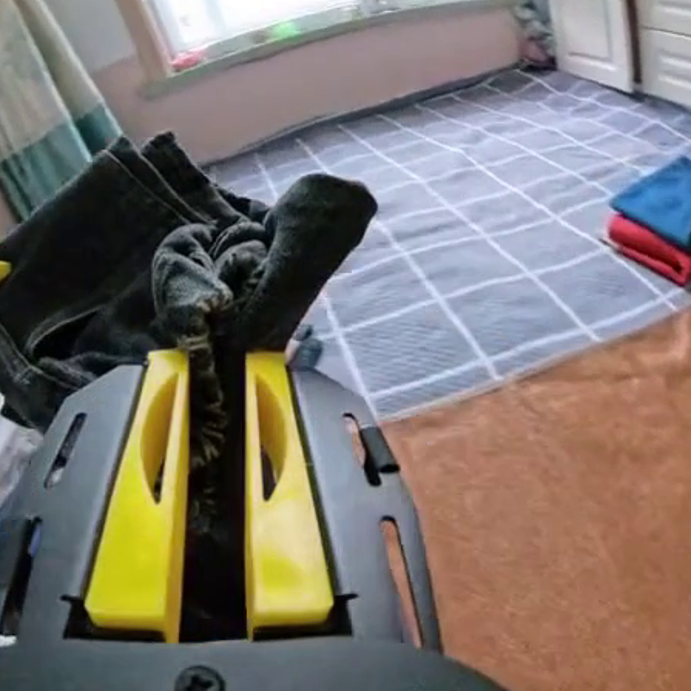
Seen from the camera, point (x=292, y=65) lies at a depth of 1.68 m.
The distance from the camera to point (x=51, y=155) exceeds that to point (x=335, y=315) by 0.37 m.
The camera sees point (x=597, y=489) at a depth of 0.50 m.
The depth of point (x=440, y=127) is 1.60 m.
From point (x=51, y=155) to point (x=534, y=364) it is 1.59 m.
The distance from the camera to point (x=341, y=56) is 1.73 m.
